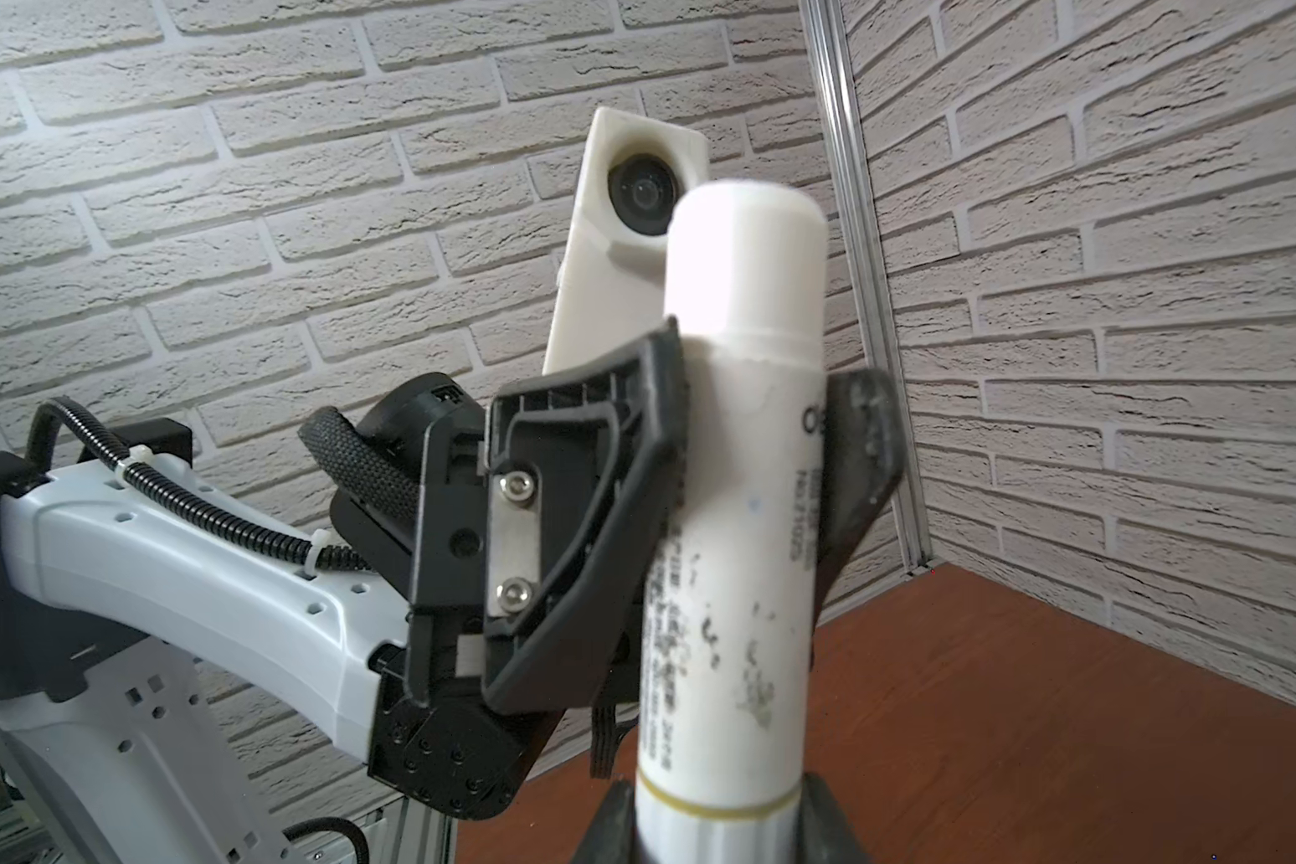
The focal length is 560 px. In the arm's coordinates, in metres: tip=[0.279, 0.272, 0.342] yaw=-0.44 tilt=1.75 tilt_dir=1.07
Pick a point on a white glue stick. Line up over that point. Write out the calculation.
White glue stick: at (736, 534)
Spot straight below the gripper: (706, 808)
Error right in the picture ≈ 0.019 m
Error up in the picture ≈ -0.009 m (measured parallel to the ground, though from here the point appears above the landing spot)
Picture right, in the arm's axes = (cos(yaw), sin(yaw)) = (cos(-0.44), sin(-0.44)) = (0.905, -0.426)
Picture up, in the arm's axes = (-sin(yaw), cos(yaw)) = (0.426, 0.905)
Move = error right × picture right + error up × picture up = 0.019 × (0.905, -0.426) + (-0.009) × (0.426, 0.905) = (0.013, -0.016) m
New position = tip + move = (0.279, 0.272) + (0.013, -0.016) = (0.292, 0.256) m
Length of the move = √(0.013² + (-0.016)²) = 0.021 m
Lined up before moving (within 0.02 m)? 0.021 ≥ 0.02, so no
